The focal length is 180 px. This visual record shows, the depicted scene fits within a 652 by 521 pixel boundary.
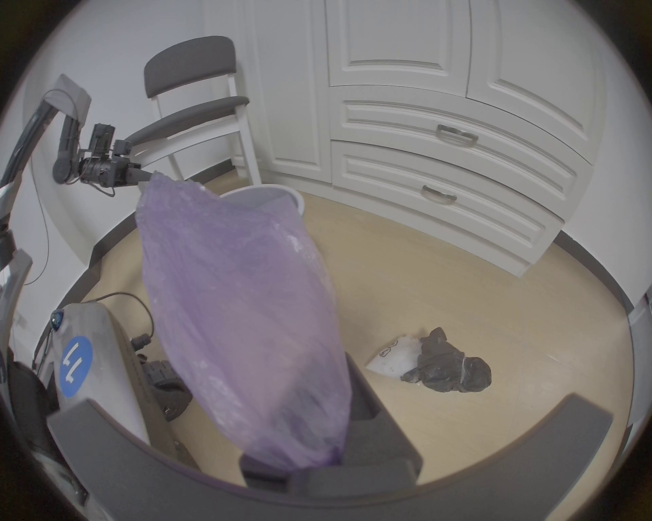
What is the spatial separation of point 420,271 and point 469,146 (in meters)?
0.369

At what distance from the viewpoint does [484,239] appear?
1.470 ft

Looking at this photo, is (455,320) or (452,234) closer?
(455,320)

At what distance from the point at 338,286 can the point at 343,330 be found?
0.120 meters

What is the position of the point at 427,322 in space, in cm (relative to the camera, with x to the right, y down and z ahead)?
(23.9, 14.5, 36.8)

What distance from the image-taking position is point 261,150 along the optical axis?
0.780 m

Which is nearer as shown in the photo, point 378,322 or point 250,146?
point 378,322

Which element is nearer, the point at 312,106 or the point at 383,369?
the point at 383,369

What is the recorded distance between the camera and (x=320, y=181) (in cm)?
71.9

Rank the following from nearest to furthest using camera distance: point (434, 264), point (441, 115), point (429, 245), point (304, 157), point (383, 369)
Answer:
1. point (383, 369)
2. point (441, 115)
3. point (434, 264)
4. point (429, 245)
5. point (304, 157)

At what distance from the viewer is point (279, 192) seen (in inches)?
13.06

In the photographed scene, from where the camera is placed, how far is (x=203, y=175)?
1.047 meters

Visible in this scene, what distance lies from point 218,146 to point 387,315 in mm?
1483

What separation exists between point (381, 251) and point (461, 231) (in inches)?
11.30

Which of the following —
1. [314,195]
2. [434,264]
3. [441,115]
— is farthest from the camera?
[314,195]

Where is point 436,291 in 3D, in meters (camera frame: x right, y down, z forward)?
(0.297, 0.082, 0.424)

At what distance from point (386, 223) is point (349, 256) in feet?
0.743

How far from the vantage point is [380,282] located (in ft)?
1.493

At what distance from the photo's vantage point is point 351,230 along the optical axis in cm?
60.5

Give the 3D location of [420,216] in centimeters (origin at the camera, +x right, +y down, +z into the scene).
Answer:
(32.6, -15.4, 55.5)

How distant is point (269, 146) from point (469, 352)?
1058mm

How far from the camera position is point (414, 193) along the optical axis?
514 mm

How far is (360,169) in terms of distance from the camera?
1.868 feet
